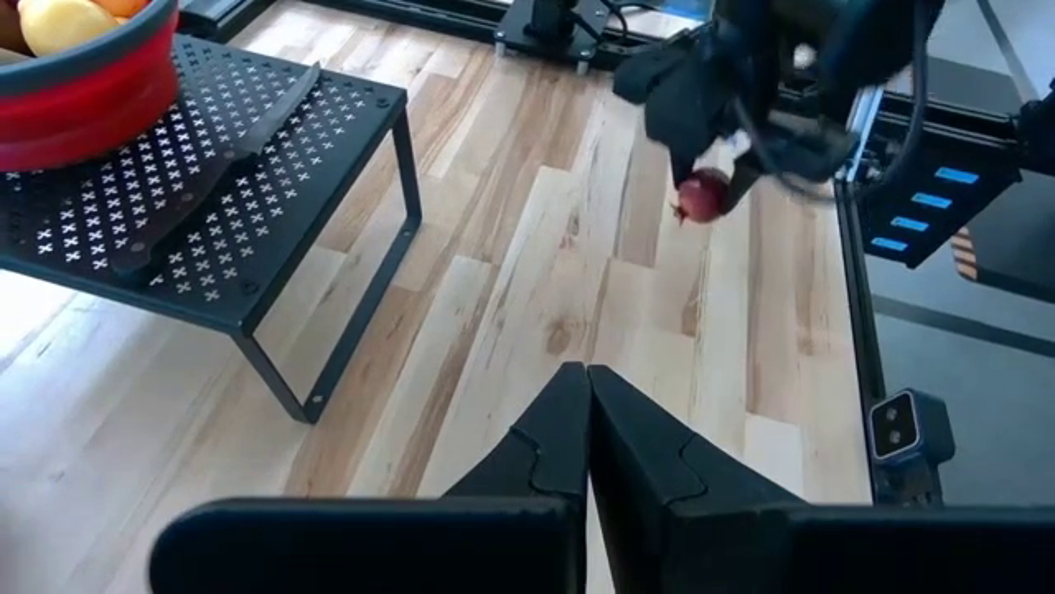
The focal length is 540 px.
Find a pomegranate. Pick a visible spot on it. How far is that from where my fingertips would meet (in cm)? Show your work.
Where the fingertips would meet: at (580, 394), depth ≈ 11.0 cm
Pomegranate: at (703, 197), depth ≈ 43.9 cm
Forward = object depth - fingertip depth = 43.9 - 11.0 = 32.9 cm
Right of the fingertips ≈ 13.1 cm
Down from the fingertips ≈ -10.5 cm
Total distance = sqrt(forward^2 + right^2 + down^2) = sqrt(32.9^2 + 13.1^2 + (-10.5)^2) = 36.9 cm
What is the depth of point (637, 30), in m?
0.725
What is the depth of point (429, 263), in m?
0.472
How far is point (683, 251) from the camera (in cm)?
51.0
